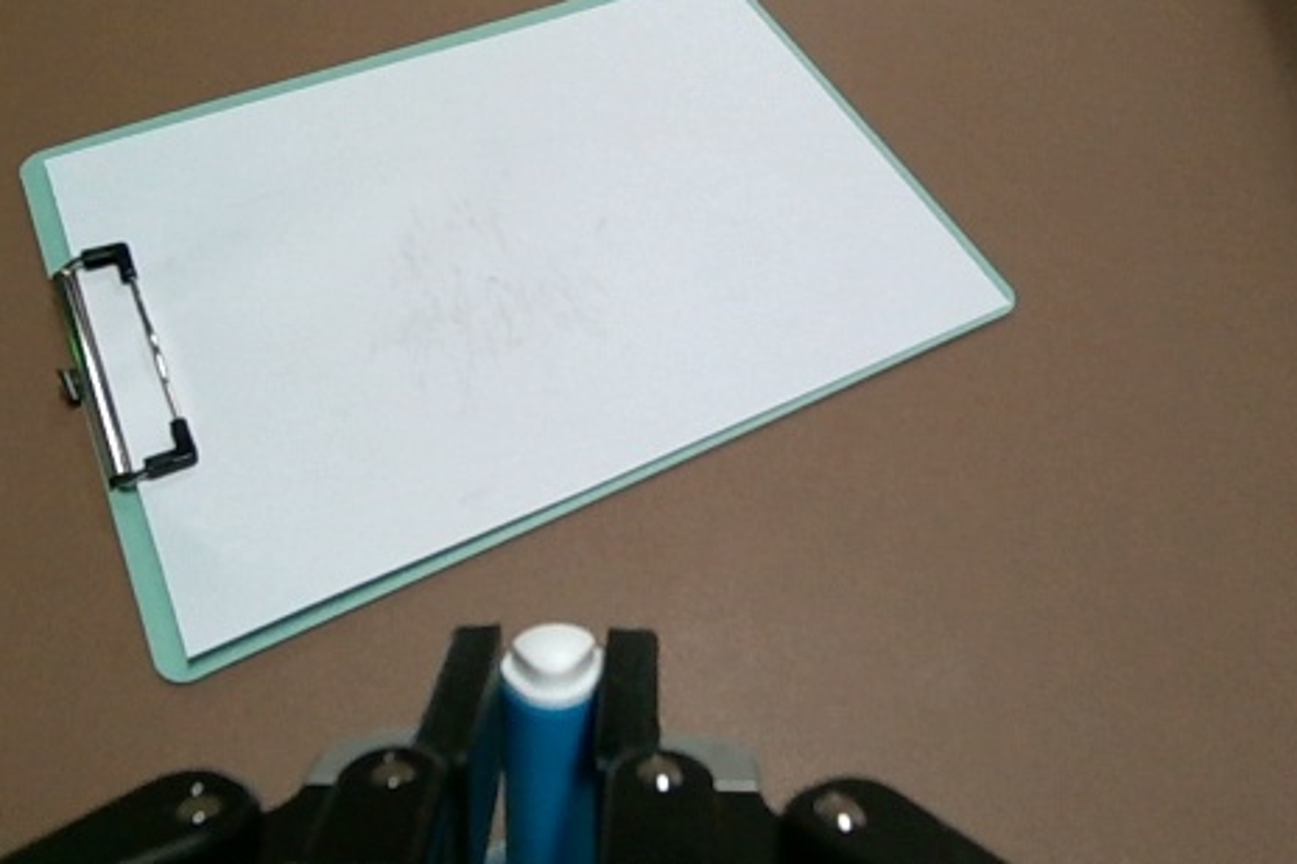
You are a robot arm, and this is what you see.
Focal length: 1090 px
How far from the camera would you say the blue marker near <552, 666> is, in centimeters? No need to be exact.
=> Close to 14 centimeters.
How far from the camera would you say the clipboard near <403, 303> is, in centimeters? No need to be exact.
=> Close to 38 centimeters.
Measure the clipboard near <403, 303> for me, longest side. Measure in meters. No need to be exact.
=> 0.31 meters end to end.
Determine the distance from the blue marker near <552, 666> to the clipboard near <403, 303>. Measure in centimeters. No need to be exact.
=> Estimated: 25 centimeters.
